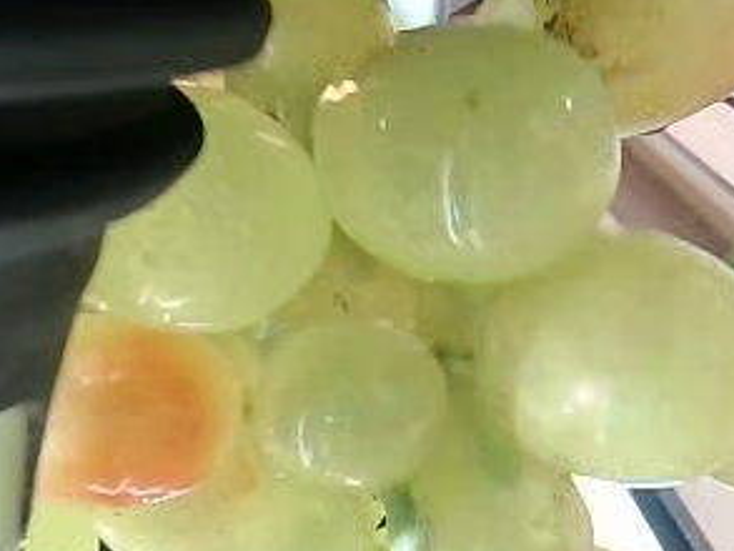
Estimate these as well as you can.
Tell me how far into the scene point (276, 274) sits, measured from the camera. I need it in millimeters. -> 97 mm
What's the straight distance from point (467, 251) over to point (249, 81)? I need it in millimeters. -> 36 mm
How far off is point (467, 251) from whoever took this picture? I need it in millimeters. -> 80 mm
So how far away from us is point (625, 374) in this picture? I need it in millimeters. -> 75 mm
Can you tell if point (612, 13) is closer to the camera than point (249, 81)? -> yes
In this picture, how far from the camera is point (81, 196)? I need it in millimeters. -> 59 mm
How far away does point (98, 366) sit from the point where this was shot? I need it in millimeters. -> 101 mm
